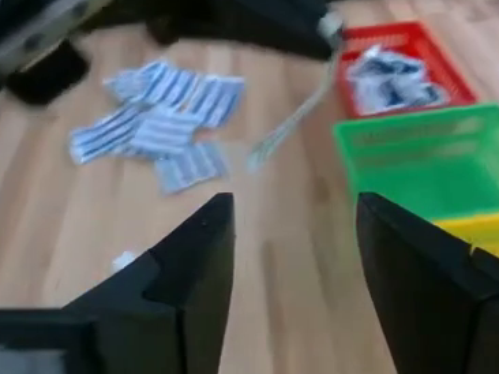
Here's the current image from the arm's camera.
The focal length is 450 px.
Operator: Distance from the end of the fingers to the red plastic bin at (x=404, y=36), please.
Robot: 44.6 cm
